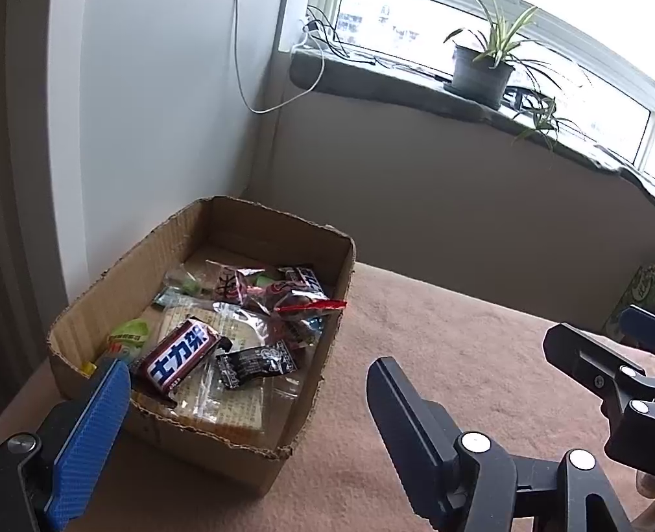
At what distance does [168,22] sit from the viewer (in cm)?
30.8

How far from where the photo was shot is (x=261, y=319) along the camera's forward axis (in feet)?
1.00

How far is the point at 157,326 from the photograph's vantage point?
12.19 inches

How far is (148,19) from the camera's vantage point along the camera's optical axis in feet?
0.89

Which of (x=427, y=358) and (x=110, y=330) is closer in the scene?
(x=110, y=330)

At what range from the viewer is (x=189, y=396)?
0.23m

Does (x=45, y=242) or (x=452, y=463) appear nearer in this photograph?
(x=452, y=463)

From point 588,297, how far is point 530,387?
2.598ft

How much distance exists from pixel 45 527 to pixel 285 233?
1.244ft

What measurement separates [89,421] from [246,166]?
79.1 cm

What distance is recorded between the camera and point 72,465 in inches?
2.46

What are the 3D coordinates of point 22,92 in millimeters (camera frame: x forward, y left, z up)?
(176, 184, 111)

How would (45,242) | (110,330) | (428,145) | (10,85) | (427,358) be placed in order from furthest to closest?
(428,145), (427,358), (110,330), (45,242), (10,85)

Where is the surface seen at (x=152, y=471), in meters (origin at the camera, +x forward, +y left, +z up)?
(0.214, 0.107, -0.135)

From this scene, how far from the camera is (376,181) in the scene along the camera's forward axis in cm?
87.0

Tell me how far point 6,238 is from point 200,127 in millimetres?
308

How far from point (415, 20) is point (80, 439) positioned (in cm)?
166.1

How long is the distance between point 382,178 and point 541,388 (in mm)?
591

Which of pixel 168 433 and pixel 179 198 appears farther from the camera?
pixel 179 198

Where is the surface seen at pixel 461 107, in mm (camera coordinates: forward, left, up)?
(766, -296, 327)

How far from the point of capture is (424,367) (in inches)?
14.57

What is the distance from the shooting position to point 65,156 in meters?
0.22

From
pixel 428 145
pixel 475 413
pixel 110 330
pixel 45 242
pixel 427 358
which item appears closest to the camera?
pixel 45 242
